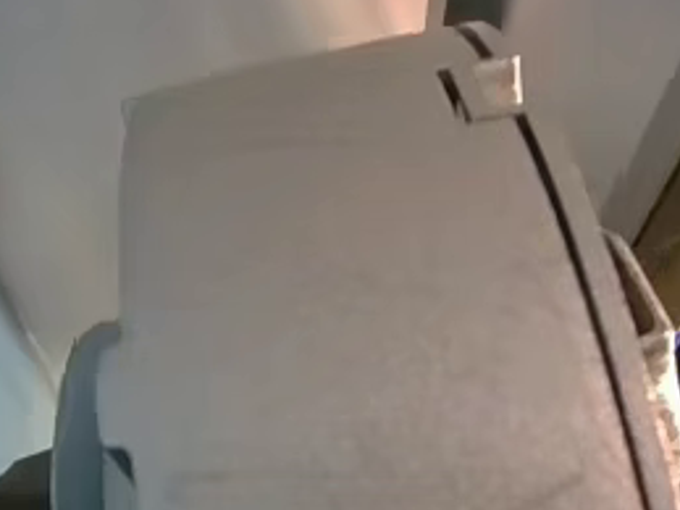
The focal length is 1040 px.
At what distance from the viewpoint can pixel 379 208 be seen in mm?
79

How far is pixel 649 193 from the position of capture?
963mm

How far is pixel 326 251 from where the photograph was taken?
0.251 ft

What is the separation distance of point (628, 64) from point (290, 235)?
31.33 inches

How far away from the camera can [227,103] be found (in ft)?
0.293

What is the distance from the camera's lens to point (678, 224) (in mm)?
996

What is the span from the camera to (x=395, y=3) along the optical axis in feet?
2.422

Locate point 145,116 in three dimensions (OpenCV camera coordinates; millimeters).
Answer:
(-16, -12, 89)

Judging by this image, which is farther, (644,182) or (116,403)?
(644,182)

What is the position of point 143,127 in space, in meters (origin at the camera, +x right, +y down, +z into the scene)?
(-0.017, -0.011, 0.088)

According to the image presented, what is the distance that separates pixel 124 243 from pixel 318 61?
0.024m

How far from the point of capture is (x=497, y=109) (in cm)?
8.3

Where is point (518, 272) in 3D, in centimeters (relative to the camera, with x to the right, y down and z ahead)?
(1.3, 0.1, 7.4)

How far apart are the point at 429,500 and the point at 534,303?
16 millimetres

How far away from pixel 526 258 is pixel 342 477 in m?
0.021

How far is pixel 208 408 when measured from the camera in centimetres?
6.9

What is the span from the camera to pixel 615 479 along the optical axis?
6.6cm

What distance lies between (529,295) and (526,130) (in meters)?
0.016

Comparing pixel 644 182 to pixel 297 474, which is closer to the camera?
pixel 297 474
